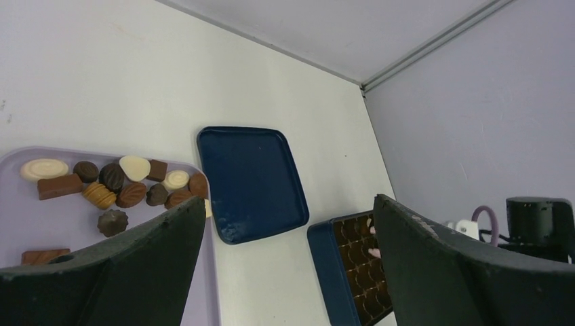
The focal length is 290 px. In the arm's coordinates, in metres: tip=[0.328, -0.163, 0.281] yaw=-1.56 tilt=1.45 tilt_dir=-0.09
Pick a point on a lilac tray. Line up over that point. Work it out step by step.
Lilac tray: pixel (53, 223)
Going straight down, the gripper lands at: (135, 274)
Gap right in the picture: about -0.090 m
Gap up in the picture: about 0.039 m
Picture right, in the arm's axes = (cos(yaw), sin(yaw)) = (cos(-1.56), sin(-1.56)) = (0.011, -1.000)
Picture up, in the arm's axes = (-sin(yaw), cos(yaw)) = (1.000, 0.011)
Move = gap right * picture right + gap up * picture up = -0.090 * (0.011, -1.000) + 0.039 * (1.000, 0.011) = (0.038, 0.090) m
Target = tip + move = (0.328, -0.163) + (0.038, 0.090) = (0.366, -0.073) m
Length of the move = sqrt(0.038^2 + 0.090^2) = 0.098 m
Lined up before the move (within 0.02 m)? 0.098 >= 0.02, so no
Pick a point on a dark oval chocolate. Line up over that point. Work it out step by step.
Dark oval chocolate: pixel (112, 172)
Going straight down, the gripper lands at: (135, 274)
Gap right in the picture: about -0.056 m
Gap up in the picture: about 0.103 m
Picture right, in the arm's axes = (cos(yaw), sin(yaw)) = (cos(-1.56), sin(-1.56)) = (0.011, -1.000)
Picture up, in the arm's axes = (-sin(yaw), cos(yaw)) = (1.000, 0.011)
Move = gap right * picture right + gap up * picture up = -0.056 * (0.011, -1.000) + 0.103 * (1.000, 0.011) = (0.102, 0.057) m
Target = tip + move = (0.328, -0.163) + (0.102, 0.057) = (0.430, -0.106) m
Length of the move = sqrt(0.102^2 + 0.057^2) = 0.117 m
Lined up before the move (within 0.02 m)? 0.117 >= 0.02, so no
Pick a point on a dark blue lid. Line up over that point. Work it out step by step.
Dark blue lid: pixel (248, 166)
Going straight down, the gripper lands at: (135, 274)
Gap right in the picture: about 0.132 m
Gap up in the picture: about 0.188 m
Picture right, in the arm's axes = (cos(yaw), sin(yaw)) = (cos(-1.56), sin(-1.56)) = (0.011, -1.000)
Picture up, in the arm's axes = (-sin(yaw), cos(yaw)) = (1.000, 0.011)
Move = gap right * picture right + gap up * picture up = 0.132 * (0.011, -1.000) + 0.188 * (1.000, 0.011) = (0.189, -0.130) m
Target = tip + move = (0.328, -0.163) + (0.189, -0.130) = (0.517, -0.293) m
Length of the move = sqrt(0.189^2 + (-0.130)^2) = 0.229 m
Lined up before the move (within 0.02 m)? 0.229 >= 0.02, so no
